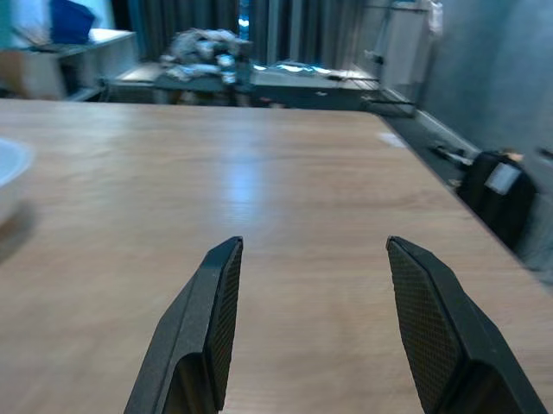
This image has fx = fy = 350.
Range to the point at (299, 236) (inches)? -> 11.1in
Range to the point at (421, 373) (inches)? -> 3.2in
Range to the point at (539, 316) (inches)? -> 8.6in
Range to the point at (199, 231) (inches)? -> 11.1in
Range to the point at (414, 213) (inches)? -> 12.8in
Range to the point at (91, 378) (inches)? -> 6.6in
